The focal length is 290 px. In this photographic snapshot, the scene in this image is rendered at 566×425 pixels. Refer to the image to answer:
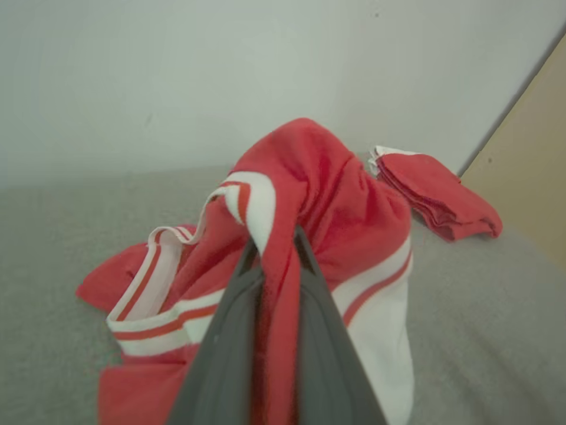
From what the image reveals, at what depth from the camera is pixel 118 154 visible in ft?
1.35

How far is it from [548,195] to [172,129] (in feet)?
3.53

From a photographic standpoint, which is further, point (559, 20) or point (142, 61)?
point (559, 20)

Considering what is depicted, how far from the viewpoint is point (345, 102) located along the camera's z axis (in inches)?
23.84

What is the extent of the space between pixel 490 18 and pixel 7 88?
93.9cm

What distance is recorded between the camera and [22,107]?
1.032ft

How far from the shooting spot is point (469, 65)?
751 millimetres

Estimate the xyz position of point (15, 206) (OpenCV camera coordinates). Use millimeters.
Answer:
(-209, -5, 209)

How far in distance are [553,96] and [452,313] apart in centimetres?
97.4

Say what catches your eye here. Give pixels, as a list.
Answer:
- garment (331, 189)

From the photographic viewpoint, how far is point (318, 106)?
1.878ft

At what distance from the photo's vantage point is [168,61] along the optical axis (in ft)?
1.24

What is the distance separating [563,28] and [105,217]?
1317 mm

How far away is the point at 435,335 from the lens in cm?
23.3

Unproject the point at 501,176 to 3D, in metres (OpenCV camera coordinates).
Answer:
(0.746, -0.124, 0.985)

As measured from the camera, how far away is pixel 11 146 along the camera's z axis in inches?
12.96

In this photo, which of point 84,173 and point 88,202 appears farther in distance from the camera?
point 84,173

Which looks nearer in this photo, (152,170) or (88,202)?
(88,202)
